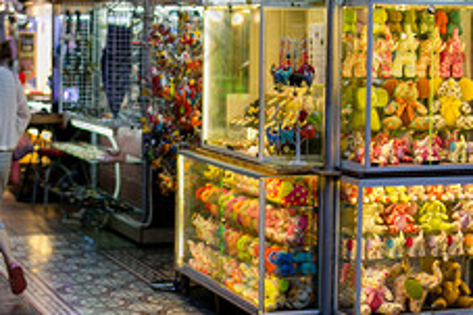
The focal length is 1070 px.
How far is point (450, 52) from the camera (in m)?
6.695
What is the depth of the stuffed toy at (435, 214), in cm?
668.0
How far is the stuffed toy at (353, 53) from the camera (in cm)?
656.2
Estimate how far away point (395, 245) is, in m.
6.586
